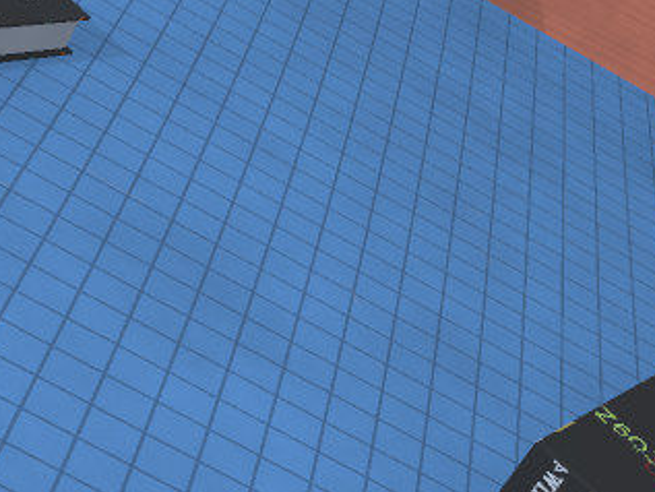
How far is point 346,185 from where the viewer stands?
1.792ft

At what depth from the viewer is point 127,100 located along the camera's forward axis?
519 mm

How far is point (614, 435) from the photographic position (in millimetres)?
413

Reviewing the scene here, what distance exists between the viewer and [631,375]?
54.1 centimetres

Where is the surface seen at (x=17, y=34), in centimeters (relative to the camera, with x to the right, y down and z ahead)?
(-8.3, -5.7, 49.9)

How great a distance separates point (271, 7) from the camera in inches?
24.70

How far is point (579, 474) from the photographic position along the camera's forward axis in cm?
39.1

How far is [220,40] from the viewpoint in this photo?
0.58 m

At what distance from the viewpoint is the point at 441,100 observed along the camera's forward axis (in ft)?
2.09

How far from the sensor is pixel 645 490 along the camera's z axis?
15.72 inches
